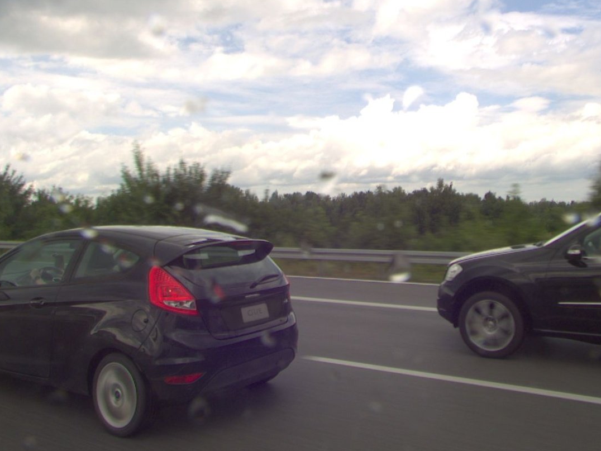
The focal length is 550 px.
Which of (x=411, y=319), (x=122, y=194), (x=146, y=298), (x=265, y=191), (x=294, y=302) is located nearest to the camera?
(x=294, y=302)

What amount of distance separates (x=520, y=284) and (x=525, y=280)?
8.8 inches

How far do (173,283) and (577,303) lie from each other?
4.07 m

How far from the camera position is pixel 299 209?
28456 millimetres

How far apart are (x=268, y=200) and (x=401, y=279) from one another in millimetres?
13826

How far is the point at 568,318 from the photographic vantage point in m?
5.65

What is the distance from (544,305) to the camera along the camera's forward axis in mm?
5680

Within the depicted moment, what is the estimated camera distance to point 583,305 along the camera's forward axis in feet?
18.3

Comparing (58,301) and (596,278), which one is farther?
(596,278)

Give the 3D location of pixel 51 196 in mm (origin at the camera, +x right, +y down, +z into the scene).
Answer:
(-17319, -1916, 39159)

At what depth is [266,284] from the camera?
3399 millimetres

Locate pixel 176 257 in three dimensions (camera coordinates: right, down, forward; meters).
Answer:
(-0.85, 0.21, 3.82)

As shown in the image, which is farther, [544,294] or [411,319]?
[411,319]

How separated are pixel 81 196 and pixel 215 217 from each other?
12918 mm

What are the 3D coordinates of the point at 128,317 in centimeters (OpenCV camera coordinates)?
(-117, 60, 382)

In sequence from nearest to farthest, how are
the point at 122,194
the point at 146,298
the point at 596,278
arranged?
the point at 146,298, the point at 596,278, the point at 122,194

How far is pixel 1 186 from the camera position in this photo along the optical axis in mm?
40507

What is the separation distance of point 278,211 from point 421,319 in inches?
747

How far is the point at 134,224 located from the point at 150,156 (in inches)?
142

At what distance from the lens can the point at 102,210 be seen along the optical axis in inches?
1253

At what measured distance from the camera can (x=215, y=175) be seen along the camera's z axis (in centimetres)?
2930

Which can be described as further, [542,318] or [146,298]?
[542,318]

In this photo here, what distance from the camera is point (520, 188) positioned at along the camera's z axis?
2096cm
